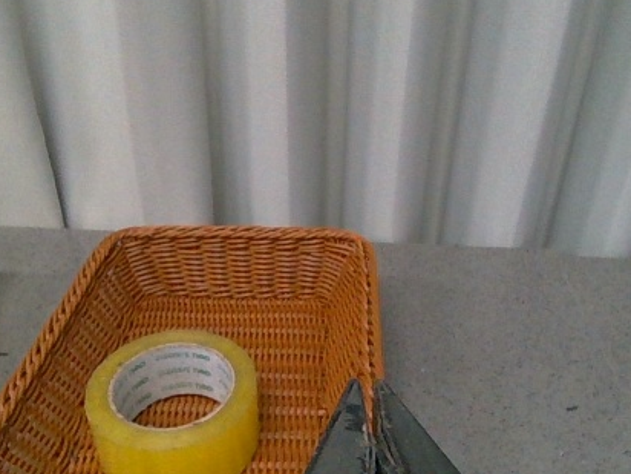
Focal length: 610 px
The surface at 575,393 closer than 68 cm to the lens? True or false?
True.

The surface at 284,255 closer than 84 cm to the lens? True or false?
True.

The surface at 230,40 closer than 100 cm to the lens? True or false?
True.

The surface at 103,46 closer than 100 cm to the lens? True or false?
True.

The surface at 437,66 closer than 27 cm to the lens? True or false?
False.

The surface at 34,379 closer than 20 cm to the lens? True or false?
False.

